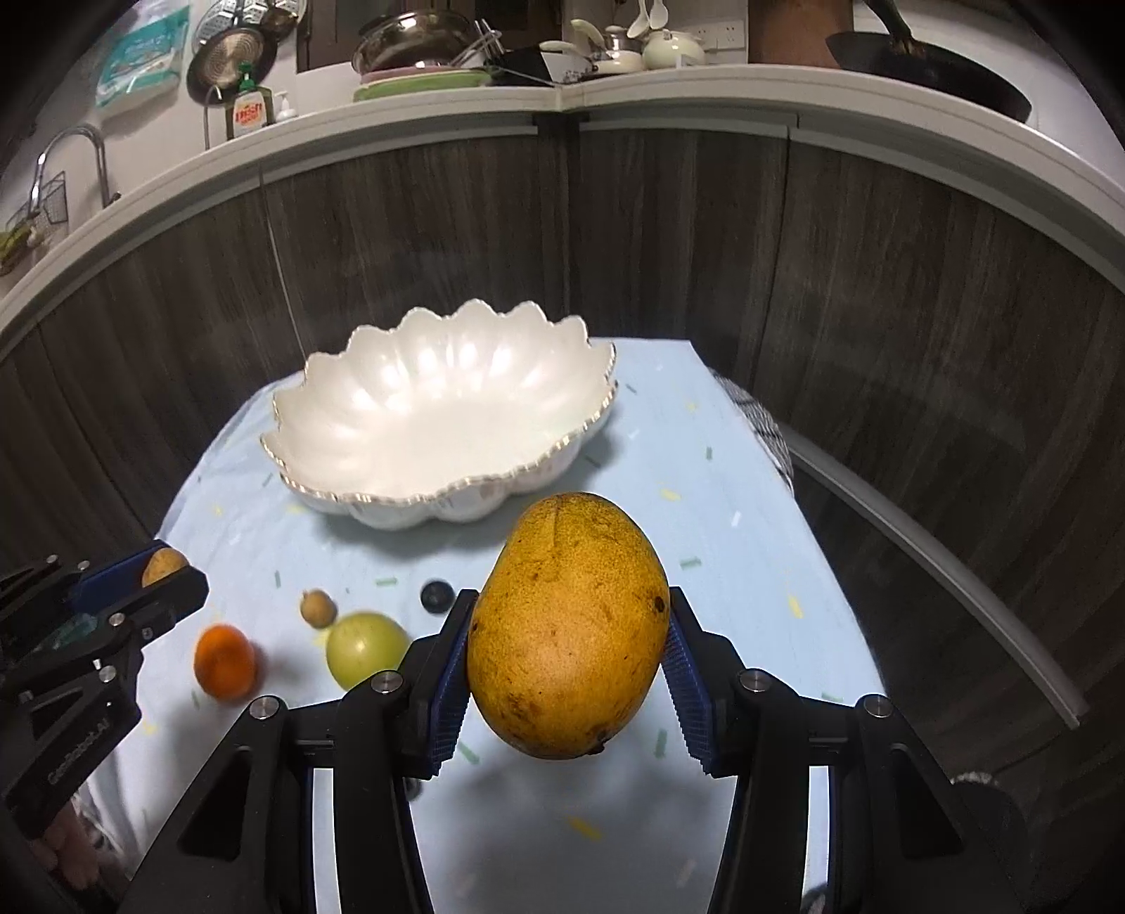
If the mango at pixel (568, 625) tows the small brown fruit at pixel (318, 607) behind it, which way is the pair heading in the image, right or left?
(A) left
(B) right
(B) right

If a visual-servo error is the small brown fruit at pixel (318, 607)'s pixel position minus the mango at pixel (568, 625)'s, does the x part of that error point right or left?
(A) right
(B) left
(B) left

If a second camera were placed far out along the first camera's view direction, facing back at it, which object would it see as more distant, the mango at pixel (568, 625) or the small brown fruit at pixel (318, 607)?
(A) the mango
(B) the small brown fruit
(A) the mango

